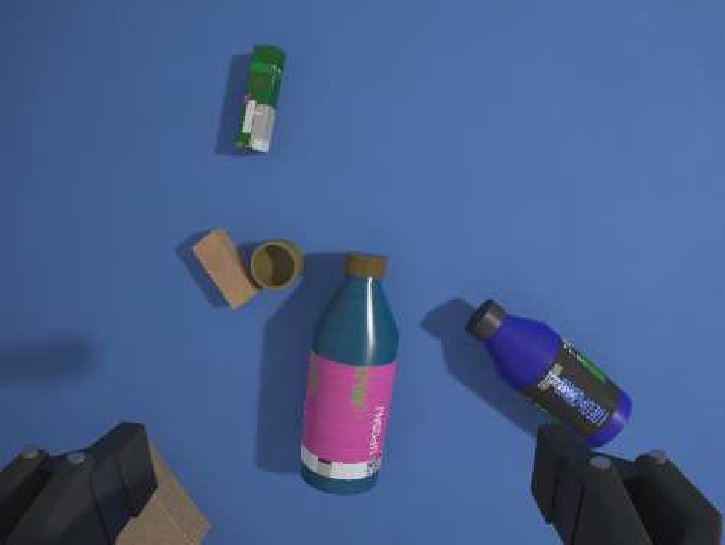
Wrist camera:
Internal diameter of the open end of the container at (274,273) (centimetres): 3
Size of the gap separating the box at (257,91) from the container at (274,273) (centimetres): 7
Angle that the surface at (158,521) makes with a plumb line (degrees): 90
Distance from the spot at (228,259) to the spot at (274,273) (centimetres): 4
